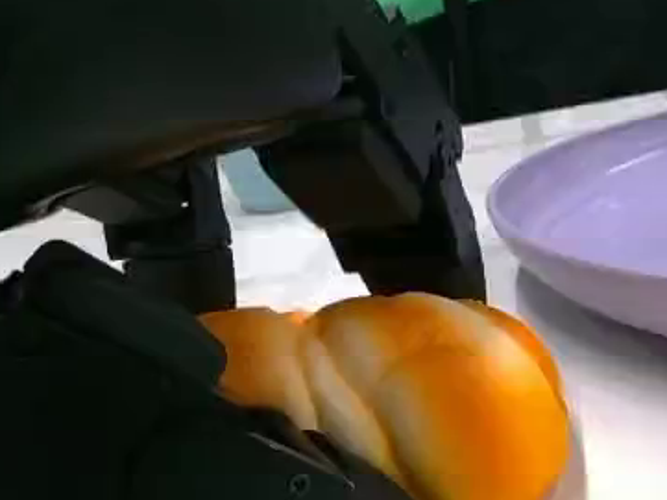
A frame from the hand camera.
The depth at the bread @ [446, 397] is twelve centimetres.
The camera sees the point at [111, 417] at a depth of nine centimetres.
The straight-line distance between the point at [172, 412] and the bread @ [446, 397] is five centimetres.
Seen from the camera, of the point at [577, 87] and the point at [91, 482] the further one is the point at [577, 87].
